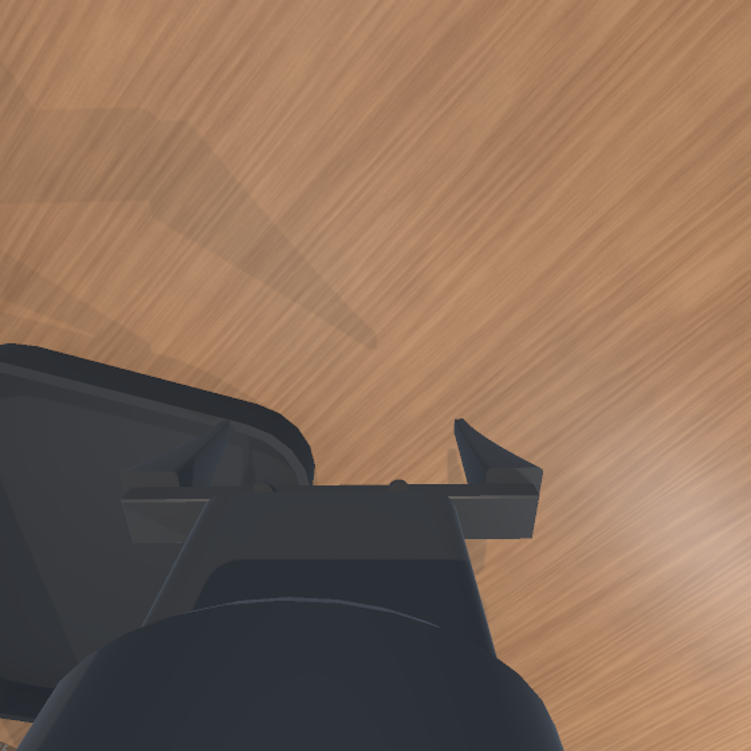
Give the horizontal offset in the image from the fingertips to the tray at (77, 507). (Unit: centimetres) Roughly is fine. I'd say 12 cm to the left.
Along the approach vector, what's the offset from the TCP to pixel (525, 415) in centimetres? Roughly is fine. Approx. 2 cm.
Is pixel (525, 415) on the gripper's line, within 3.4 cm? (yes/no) No
